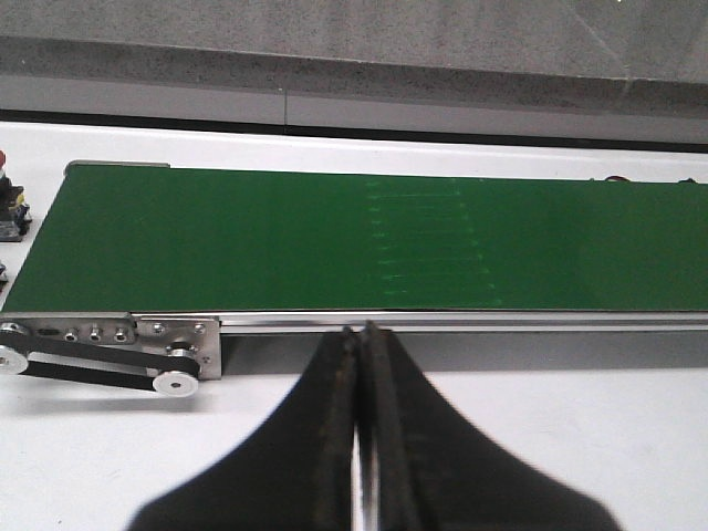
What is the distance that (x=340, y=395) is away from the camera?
8.8 cm

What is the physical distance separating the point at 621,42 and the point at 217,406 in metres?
0.62

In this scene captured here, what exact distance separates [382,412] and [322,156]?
0.53 m

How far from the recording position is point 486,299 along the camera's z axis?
0.37m

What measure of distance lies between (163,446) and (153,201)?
0.17 m

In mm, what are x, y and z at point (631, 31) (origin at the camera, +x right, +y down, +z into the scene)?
(354, -269, 702)

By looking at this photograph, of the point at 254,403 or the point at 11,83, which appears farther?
the point at 11,83

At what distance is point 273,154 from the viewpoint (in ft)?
1.93

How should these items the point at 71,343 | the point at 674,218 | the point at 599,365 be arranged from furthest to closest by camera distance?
the point at 674,218
the point at 599,365
the point at 71,343

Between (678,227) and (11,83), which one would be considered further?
(11,83)

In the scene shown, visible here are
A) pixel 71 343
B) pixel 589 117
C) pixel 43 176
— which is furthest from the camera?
pixel 589 117

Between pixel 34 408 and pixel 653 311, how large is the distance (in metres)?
0.42

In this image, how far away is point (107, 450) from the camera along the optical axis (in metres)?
0.34

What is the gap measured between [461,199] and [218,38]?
0.31m

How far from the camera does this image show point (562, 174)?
61.5cm

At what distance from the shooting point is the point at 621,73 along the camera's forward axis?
1.967 feet

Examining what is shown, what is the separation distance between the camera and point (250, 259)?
0.38 m

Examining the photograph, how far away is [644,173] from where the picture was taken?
0.63 m

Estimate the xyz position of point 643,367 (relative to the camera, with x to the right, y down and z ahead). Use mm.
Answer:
(227, 100, 431)

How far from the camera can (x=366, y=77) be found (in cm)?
57.4

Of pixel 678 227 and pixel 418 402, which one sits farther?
pixel 678 227

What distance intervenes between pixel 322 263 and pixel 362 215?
62mm

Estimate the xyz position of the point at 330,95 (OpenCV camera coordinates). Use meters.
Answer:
(-0.027, -0.158, 0.590)
